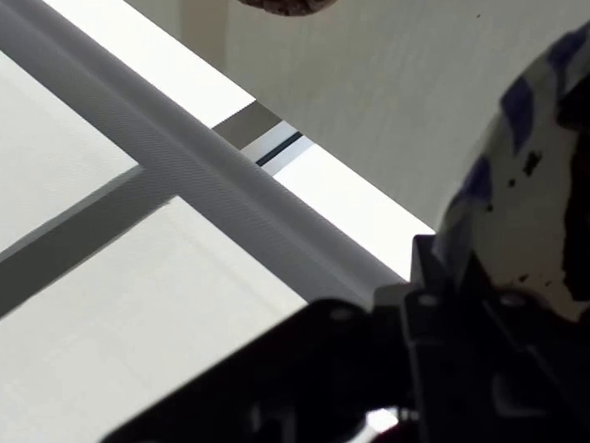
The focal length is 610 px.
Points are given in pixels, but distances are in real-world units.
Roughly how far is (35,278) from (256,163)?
0.932ft

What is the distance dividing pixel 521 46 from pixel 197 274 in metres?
0.352

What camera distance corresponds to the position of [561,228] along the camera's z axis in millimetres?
183

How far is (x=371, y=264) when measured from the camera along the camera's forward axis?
0.597m

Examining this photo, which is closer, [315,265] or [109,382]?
[109,382]

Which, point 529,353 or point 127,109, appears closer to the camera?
point 529,353

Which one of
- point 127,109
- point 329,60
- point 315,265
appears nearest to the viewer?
point 329,60

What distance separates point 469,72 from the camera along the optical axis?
0.399m

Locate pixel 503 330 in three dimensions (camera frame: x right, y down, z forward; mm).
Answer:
(40, 21, 116)

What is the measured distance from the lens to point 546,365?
97mm

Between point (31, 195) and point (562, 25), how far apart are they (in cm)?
47.8

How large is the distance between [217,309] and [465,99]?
0.292 meters

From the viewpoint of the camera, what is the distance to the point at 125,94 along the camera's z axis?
2.213ft

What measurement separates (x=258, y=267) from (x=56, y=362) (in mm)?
197

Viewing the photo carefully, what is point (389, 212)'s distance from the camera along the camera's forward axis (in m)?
0.633

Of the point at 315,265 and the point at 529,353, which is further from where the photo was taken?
the point at 315,265

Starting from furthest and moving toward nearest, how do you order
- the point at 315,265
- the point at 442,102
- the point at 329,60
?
1. the point at 315,265
2. the point at 329,60
3. the point at 442,102

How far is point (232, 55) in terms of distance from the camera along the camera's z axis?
541 mm

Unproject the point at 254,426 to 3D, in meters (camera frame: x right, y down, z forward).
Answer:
(-0.006, 0.032, 0.095)

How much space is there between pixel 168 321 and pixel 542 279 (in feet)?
1.356

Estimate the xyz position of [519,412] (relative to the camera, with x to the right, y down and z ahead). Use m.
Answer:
(0.036, 0.031, 0.097)

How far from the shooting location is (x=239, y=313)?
56.7 centimetres

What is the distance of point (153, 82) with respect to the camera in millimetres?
713
